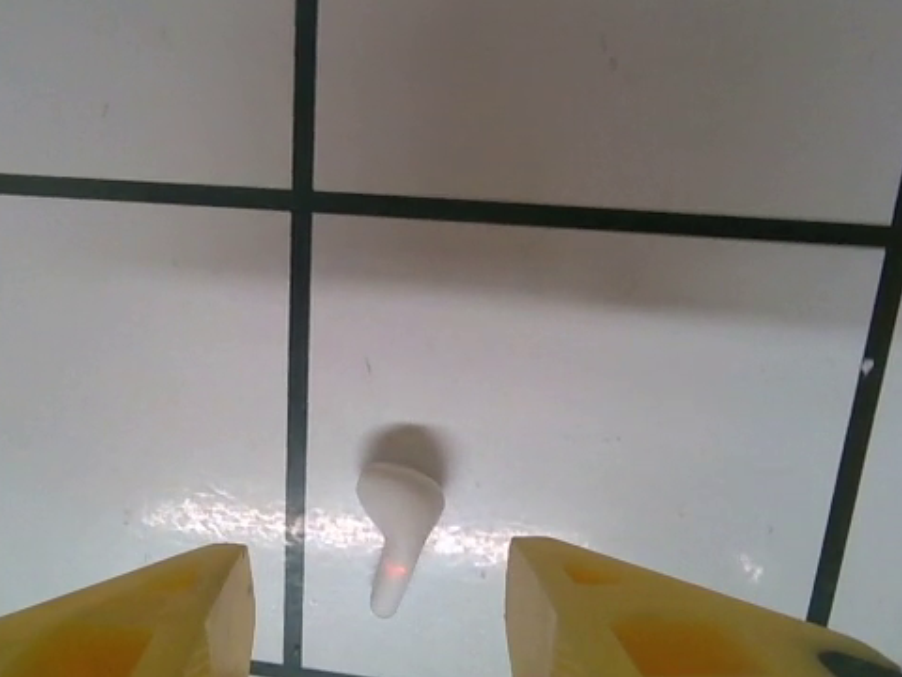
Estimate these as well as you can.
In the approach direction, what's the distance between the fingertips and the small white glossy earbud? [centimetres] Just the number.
4.4
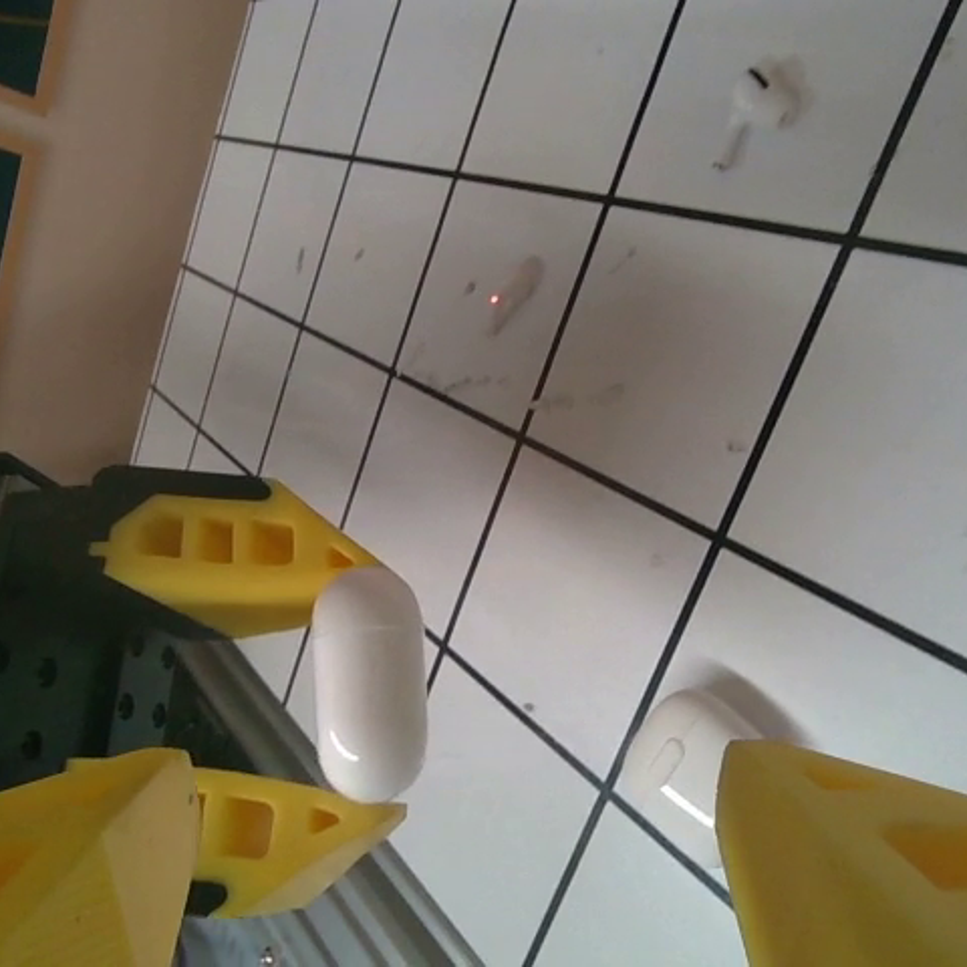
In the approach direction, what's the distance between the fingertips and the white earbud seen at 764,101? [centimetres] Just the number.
22.8
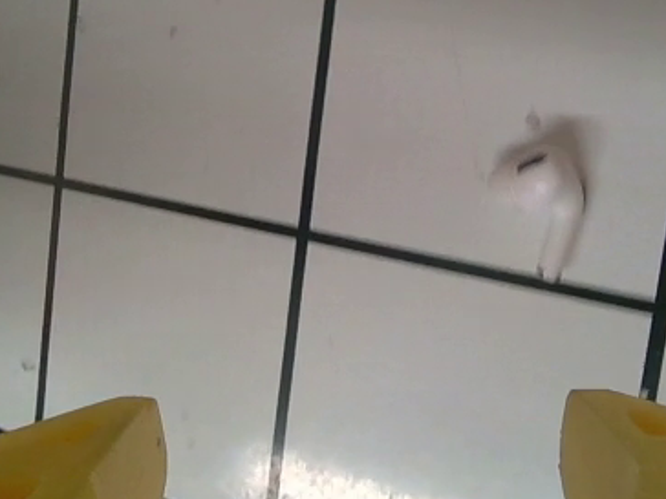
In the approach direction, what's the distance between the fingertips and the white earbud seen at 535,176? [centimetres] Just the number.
9.3
